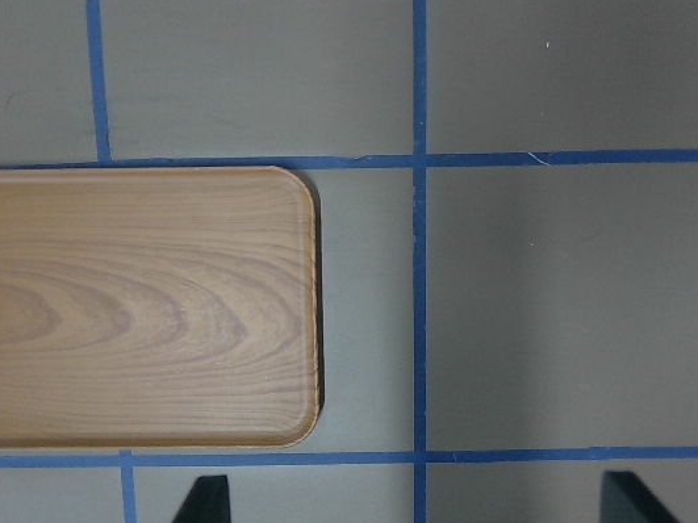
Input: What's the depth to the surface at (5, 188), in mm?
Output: The depth is 481 mm.
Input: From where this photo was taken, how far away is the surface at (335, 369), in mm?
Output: Somewhere near 493 mm.
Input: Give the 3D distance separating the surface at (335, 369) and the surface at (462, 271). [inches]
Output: I'd say 5.1 in.
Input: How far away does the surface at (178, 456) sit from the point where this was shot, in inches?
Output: Close to 19.9 in.
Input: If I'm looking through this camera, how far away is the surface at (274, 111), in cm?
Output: The camera is 47.0 cm from the surface at (274, 111).
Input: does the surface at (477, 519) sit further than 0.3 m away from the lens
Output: yes
